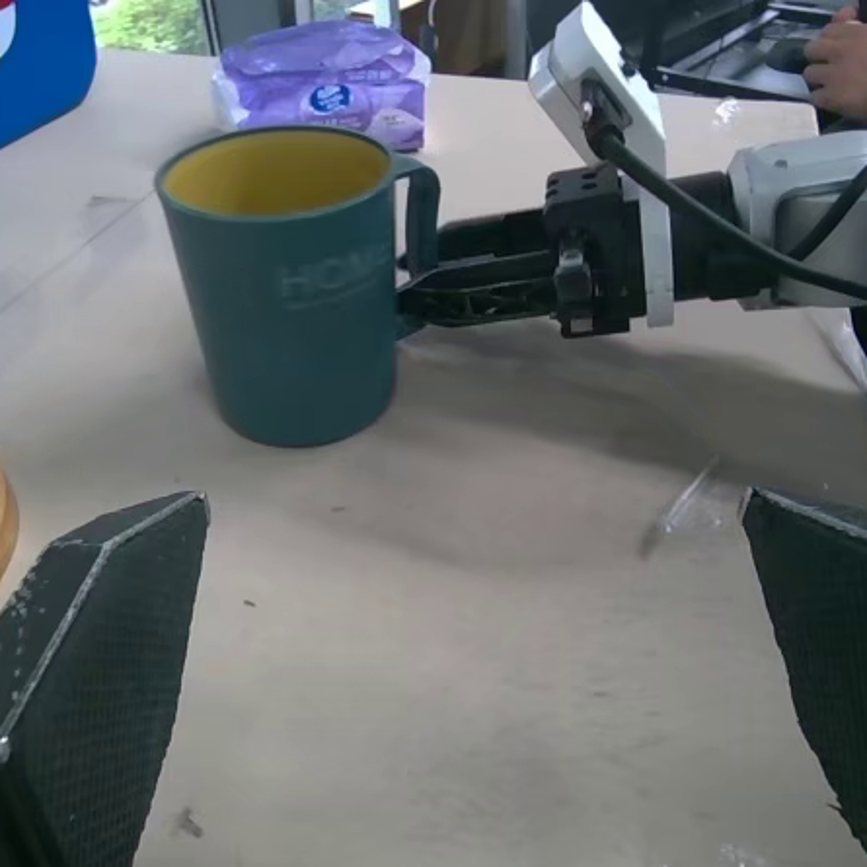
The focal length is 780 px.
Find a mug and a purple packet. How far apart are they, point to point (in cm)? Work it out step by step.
Mug: pixel (301, 341), depth ~ 25.7 cm
Purple packet: pixel (339, 73), depth ~ 47.1 cm
Offset across the image ~ 20.1 cm
Depth offset = 47.1 - 25.7 = 21.4 cm
Distance = sqrt(offset across the image**2 + depth offset**2) = sqrt(20.1**2 + 21.4**2) = 29.4 cm
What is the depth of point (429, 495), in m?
0.267
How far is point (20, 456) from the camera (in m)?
0.290
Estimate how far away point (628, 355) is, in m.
0.324
